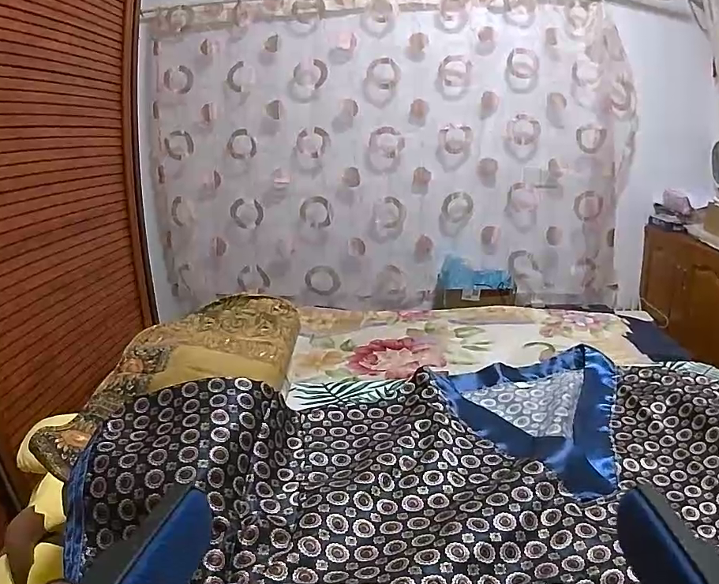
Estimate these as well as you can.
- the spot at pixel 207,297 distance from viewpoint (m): 2.45
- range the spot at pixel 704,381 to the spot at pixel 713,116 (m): 2.32
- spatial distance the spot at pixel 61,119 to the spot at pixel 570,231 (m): 2.12
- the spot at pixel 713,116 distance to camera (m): 1.96
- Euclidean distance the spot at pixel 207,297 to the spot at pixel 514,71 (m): 1.86
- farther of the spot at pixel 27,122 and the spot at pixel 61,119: spot at pixel 61,119
